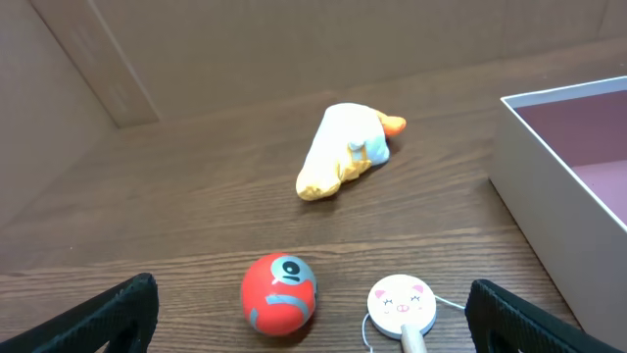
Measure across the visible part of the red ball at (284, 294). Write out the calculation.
True span ≈ 5.5 cm
Edge pixels: (240, 294), (315, 294)
Span in pixels = 315 - 240 = 75 px
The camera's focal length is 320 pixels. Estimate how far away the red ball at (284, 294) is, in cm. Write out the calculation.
Depth = focal length × true span / span in pixels = 320 × 5.5 / 75 = 23.5 cm
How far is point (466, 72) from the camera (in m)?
0.534
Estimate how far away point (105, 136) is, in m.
0.666
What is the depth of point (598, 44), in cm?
50.8
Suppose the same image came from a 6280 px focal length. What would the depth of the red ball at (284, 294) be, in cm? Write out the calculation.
Depth = focal length × true span / span in pixels = 6280 × 5.5 / 75 = 460.5 cm
